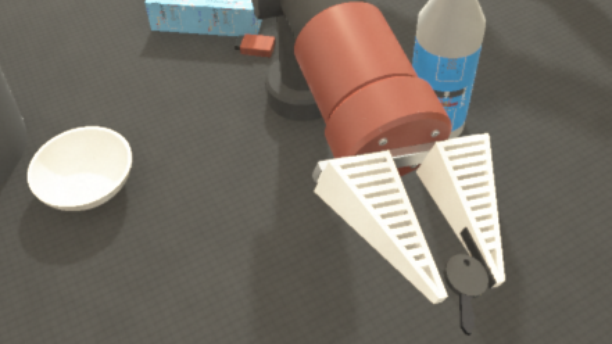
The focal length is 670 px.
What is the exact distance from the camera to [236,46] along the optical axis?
863mm

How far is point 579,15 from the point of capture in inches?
35.44

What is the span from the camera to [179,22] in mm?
886

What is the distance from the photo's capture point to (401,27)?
89.5 cm

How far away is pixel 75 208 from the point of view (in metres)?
0.684

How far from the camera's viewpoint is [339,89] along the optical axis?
386 millimetres

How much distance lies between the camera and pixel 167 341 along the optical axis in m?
0.623

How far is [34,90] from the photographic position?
83.5cm

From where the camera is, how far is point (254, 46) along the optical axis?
859mm
